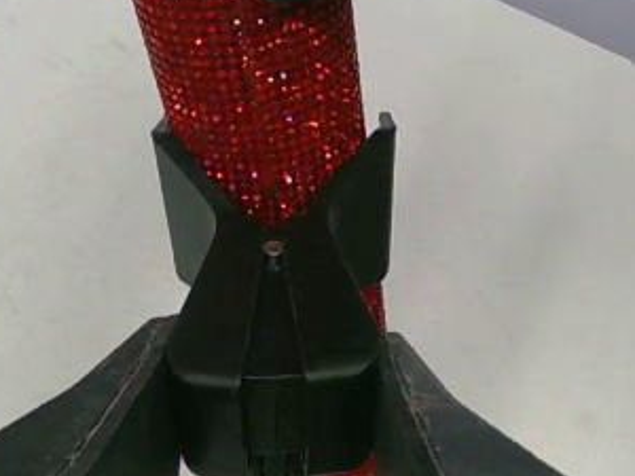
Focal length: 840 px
Input: Which one's nearer, the point at (140, 356) or the point at (627, 115)?
Output: point at (140, 356)
Input: Is the point at (606, 214) located more distant from the camera compared to the point at (60, 322)? Reply YES or NO.
Output: YES.
Input: How far away from the viewer does the point at (534, 189) sit (centimetres)? Leave out the unit.
Output: 58.2
Input: Seen from the camera, which is farther off, the point at (324, 242) or the point at (1, 458)?
Output: point at (324, 242)
